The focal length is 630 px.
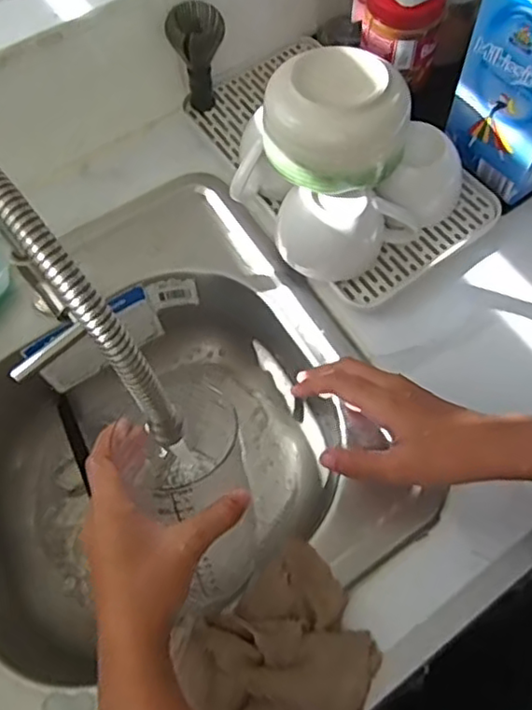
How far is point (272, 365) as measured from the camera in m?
0.643

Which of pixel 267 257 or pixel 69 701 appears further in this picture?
pixel 267 257

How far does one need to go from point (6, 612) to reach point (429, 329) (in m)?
0.396

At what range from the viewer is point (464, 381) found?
0.535 metres

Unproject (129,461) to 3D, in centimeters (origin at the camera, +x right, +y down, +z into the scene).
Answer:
(-9.6, 7.0, 47.1)

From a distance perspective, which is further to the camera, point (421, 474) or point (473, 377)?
point (473, 377)

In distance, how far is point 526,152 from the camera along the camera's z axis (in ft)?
1.653

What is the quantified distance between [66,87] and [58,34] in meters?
0.109

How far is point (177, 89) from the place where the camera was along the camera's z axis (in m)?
0.608

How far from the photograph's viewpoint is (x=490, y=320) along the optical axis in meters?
0.542

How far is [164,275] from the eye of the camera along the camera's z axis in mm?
572

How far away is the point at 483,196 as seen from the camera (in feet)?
1.858

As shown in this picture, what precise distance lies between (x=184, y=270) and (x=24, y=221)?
0.288 m

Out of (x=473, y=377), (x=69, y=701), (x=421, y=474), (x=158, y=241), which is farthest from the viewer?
(x=158, y=241)

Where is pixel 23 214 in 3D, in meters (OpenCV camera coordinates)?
(-0.113, -0.066, 0.285)

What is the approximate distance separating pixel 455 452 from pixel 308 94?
0.267 metres

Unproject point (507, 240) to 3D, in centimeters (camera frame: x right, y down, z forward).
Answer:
(21.4, -10.4, 55.8)

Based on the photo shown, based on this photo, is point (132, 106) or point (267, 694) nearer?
point (267, 694)

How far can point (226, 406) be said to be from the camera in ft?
2.175

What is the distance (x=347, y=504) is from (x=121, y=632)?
0.606 feet

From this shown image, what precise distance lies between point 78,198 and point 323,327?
27.1 centimetres

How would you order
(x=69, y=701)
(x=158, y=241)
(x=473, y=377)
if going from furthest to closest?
(x=158, y=241)
(x=473, y=377)
(x=69, y=701)

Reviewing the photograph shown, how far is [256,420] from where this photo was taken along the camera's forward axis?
659 millimetres
